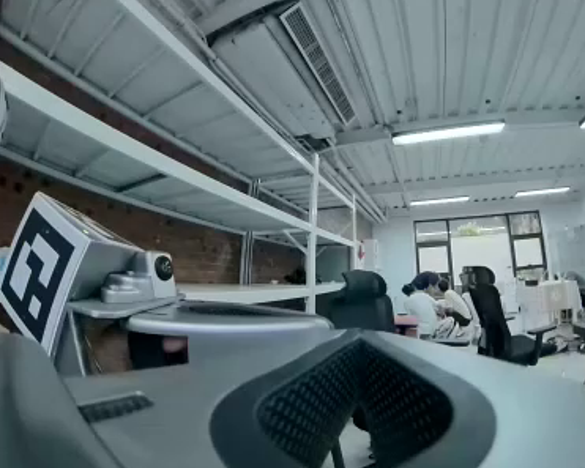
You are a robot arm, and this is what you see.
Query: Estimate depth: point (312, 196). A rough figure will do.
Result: 5 ft
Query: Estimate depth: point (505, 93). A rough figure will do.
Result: 4 ft
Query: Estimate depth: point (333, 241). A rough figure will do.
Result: 6 ft
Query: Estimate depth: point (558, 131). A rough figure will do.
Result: 5 ft
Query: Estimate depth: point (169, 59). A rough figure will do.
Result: 2 ft
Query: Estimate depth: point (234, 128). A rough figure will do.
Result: 4 ft
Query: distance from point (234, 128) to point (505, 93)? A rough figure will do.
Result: 8 ft
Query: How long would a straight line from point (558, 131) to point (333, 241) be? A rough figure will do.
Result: 10 ft
